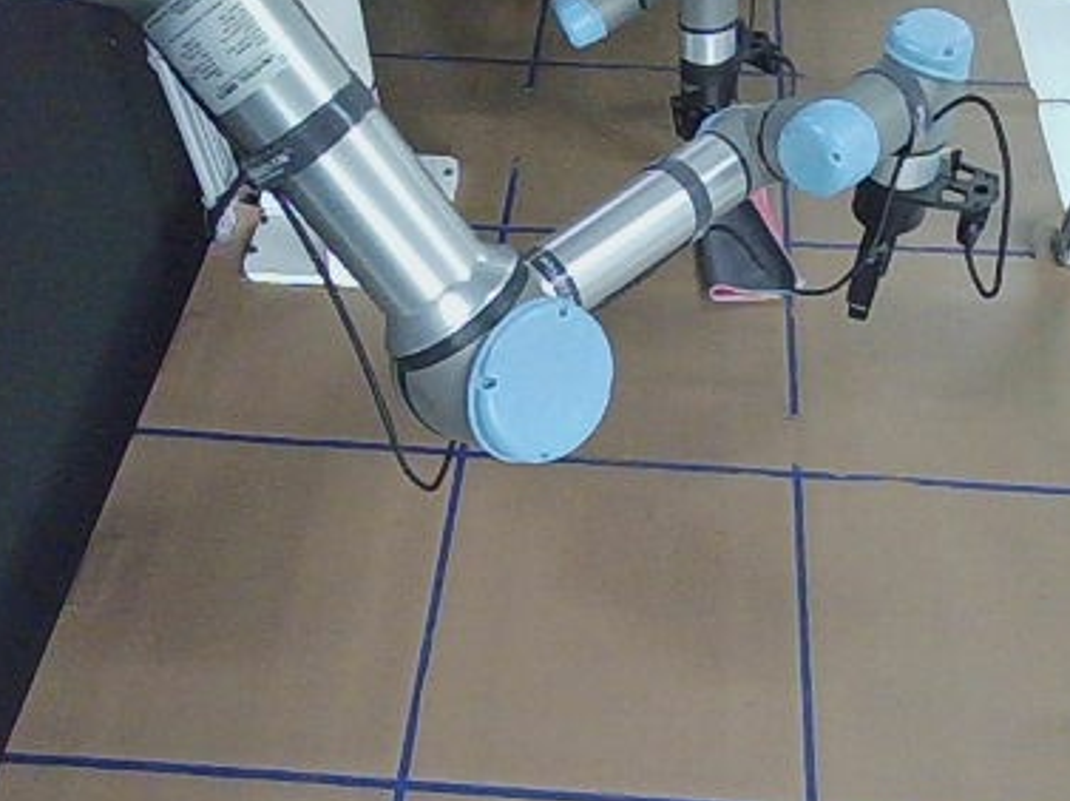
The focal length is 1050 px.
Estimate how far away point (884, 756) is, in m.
1.040
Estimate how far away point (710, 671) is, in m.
1.091
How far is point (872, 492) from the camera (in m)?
1.224
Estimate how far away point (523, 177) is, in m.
1.552
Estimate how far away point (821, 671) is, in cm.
109.1
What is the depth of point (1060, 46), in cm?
192.3
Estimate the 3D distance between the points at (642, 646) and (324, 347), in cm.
58.4
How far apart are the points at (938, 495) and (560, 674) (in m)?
0.492
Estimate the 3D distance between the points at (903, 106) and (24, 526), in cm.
105.7
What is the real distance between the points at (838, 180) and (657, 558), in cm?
46.1
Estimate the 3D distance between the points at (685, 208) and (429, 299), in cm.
34.2
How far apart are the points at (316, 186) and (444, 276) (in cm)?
9.7
